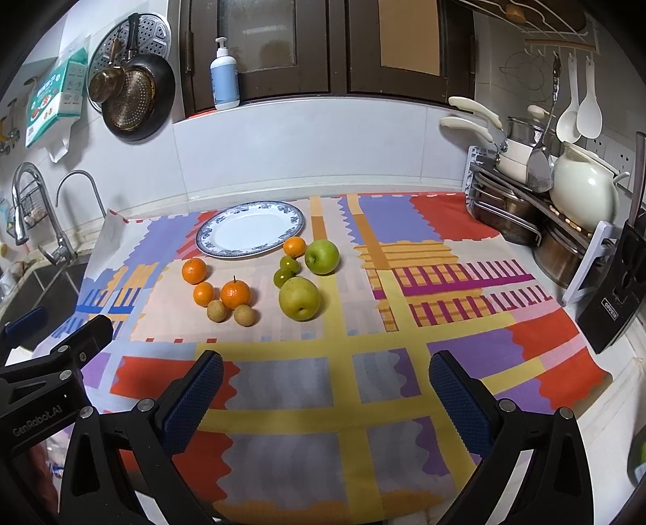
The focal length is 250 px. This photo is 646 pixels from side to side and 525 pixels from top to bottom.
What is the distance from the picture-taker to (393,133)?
1.598ft

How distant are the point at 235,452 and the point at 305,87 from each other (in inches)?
26.32

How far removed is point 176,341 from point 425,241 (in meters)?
0.44

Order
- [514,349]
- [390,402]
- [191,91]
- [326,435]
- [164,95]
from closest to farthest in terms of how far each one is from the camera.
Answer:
[326,435], [390,402], [514,349], [164,95], [191,91]

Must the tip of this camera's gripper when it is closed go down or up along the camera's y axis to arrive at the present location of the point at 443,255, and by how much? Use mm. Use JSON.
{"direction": "up", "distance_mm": 76}

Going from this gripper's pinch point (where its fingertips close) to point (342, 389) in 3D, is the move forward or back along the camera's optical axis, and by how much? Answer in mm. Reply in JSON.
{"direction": "forward", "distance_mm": 97}

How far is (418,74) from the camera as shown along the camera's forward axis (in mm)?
436

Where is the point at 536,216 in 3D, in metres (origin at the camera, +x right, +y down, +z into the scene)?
(0.444, -0.130, 0.376)

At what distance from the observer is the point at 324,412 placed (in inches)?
8.17

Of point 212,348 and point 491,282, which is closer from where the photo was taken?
point 212,348

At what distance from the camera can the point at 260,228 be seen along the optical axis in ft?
1.56

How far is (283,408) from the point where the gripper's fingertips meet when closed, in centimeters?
12.7

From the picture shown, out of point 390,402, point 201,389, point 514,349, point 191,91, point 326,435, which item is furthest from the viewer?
point 191,91

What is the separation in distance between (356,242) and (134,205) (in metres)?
0.61

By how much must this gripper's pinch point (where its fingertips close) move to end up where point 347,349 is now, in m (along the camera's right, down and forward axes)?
(0.021, 0.042, 0.136)

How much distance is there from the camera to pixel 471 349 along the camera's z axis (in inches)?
9.93

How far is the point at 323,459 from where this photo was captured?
0.560 ft

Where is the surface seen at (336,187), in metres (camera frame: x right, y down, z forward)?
(0.024, -0.210, 0.553)

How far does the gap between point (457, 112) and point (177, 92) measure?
68.6 cm

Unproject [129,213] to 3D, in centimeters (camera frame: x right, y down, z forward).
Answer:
(-55.8, -18.3, 52.4)

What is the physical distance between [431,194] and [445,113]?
0.712ft

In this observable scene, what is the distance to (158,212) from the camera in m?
0.53

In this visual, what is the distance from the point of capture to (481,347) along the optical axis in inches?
9.91

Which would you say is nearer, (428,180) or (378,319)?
(378,319)

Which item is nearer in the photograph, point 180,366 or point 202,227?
point 180,366

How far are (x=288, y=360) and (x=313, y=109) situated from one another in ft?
1.59

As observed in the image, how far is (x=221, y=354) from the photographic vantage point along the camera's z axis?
10.17 inches
